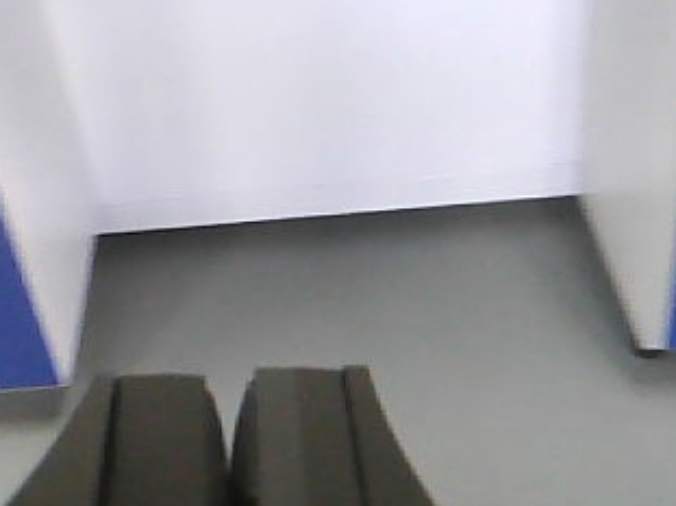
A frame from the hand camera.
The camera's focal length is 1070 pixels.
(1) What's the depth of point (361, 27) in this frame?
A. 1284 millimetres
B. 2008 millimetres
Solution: A
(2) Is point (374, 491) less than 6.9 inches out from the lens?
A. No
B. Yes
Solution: B
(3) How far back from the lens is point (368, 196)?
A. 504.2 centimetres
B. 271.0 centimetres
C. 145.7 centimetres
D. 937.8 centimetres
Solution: C
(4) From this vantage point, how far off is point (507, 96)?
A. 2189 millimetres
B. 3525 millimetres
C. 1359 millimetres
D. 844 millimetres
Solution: C
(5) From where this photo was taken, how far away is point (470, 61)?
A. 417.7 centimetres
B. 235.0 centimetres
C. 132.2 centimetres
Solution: C
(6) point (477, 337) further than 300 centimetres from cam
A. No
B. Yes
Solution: A
